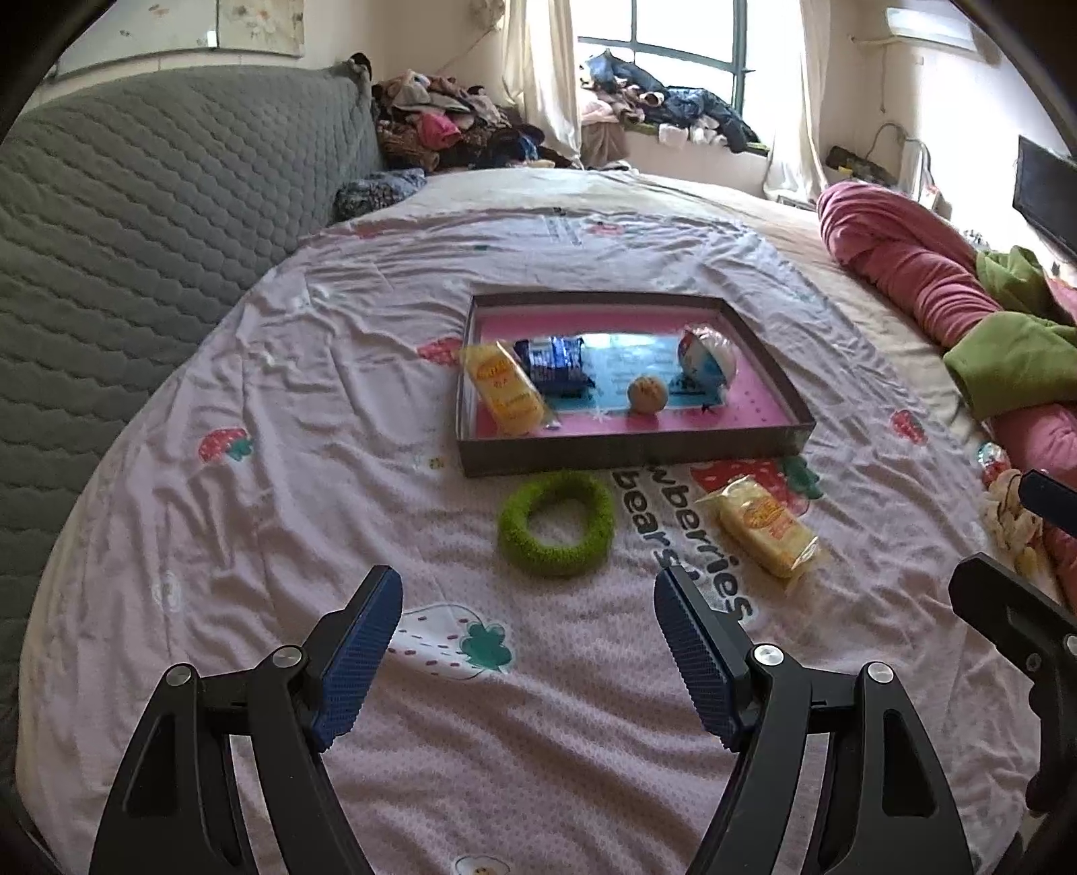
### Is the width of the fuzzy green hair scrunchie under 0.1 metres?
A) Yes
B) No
A

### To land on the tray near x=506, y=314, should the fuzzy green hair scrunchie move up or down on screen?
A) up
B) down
A

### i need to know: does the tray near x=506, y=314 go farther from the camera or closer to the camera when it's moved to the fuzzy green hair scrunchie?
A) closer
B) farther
A

